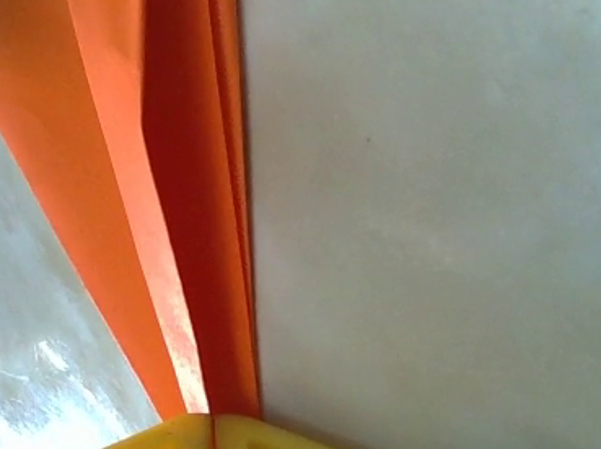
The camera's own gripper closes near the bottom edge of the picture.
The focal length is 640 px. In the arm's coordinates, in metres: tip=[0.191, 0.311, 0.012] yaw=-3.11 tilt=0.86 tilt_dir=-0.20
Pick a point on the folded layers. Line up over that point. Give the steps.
Folded layers: pixel (175, 134)
Going straight down, the gripper lands at: (237, 436)
Offset right in the picture ≈ -0.011 m
Offset up in the picture ≈ 0.045 m
Picture right, in the arm's axes = (cos(yaw), sin(yaw)) = (cos(-3.11), sin(-3.11)) = (-1.000, -0.032)
Picture up, in the arm's axes = (-sin(yaw), cos(yaw)) = (0.032, -1.000)
Move = offset right × picture right + offset up × picture up = -0.011 × (-1.000, -0.032) + 0.045 × (0.032, -1.000) = (0.012, -0.045) m
New position = tip + move = (0.191, 0.311) + (0.012, -0.045) = (0.203, 0.266) m
Length of the move = √(0.012² + (-0.045)²) = 0.047 m
Lined up already (within 0.02 m)? 0.047 ≥ 0.02, so no
